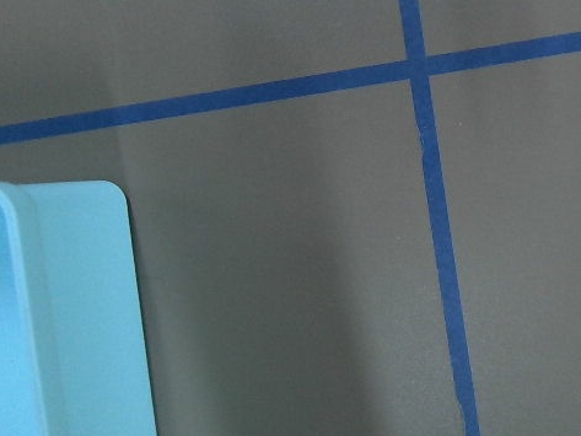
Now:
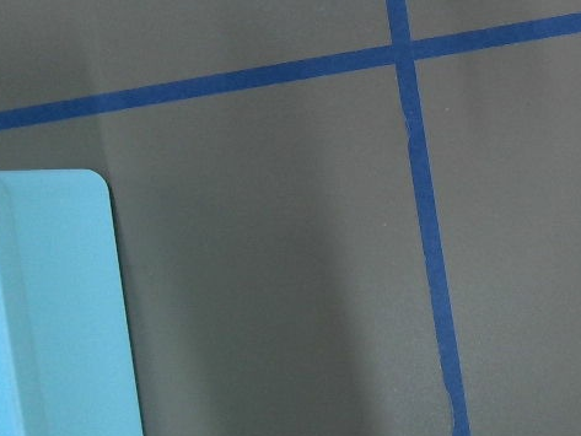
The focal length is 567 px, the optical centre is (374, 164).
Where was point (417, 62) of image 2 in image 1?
[431, 77]
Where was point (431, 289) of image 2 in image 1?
[444, 301]
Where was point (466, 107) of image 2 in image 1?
[479, 122]
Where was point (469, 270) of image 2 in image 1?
[481, 283]
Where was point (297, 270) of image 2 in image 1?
[311, 282]
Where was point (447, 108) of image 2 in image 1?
[461, 123]
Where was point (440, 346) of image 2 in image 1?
[452, 358]
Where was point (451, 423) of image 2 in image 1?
[462, 434]
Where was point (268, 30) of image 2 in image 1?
[284, 45]
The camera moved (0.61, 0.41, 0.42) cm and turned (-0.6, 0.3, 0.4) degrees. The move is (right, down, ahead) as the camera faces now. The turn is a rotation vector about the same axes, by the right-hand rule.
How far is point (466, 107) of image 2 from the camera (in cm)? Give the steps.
Same point in image 1: (479, 122)
Lens distortion: small
Without the rotation = (479, 122) rotated by (0.6, -0.3, -0.4) degrees = (476, 115)
Disparity in x = 476 - 466 = 10 px
Pixels from centre = 476 - 374 = 102 px
Depth = (focal length · move right - pixels from centre · move ahead) / disparity = (567 · 0.61 - 102 · 0.42) / 10 = (345.87 - 42.84) / 10 = 303.03 / 10 = 30.3 cm
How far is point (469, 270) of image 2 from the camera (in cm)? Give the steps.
Same point in image 1: (481, 283)
Lens distortion: small
Without the rotation = (481, 283) rotated by (0.6, -0.3, -0.4) degrees = (479, 276)
Disparity in x = 479 - 469 = 10 px
Pixels from centre = 479 - 374 = 105 px
Depth = (focal length · move right - pixels from centre · move ahead) / disparity = (567 · 0.61 - 105 · 0.42) / 10 = (345.87 - 44.1) / 10 = 301.77 / 10 = 30.2 cm
